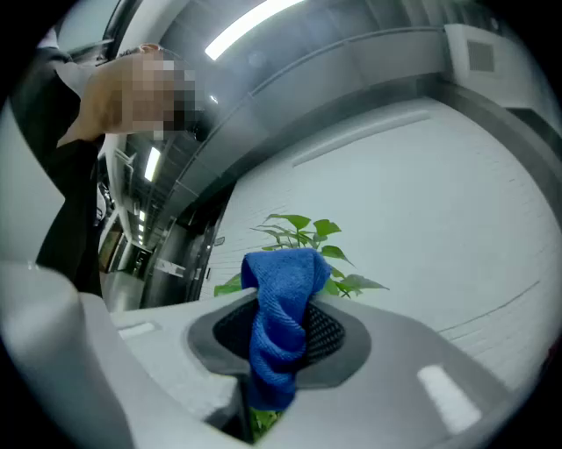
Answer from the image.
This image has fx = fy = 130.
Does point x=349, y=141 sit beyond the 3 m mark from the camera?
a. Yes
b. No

b

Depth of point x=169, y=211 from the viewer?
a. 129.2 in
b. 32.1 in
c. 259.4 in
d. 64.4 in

a

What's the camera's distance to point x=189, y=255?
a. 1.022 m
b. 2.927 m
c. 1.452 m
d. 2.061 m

b

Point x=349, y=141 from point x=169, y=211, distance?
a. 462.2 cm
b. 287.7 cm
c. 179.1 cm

a

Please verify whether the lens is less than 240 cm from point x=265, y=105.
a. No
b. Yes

b

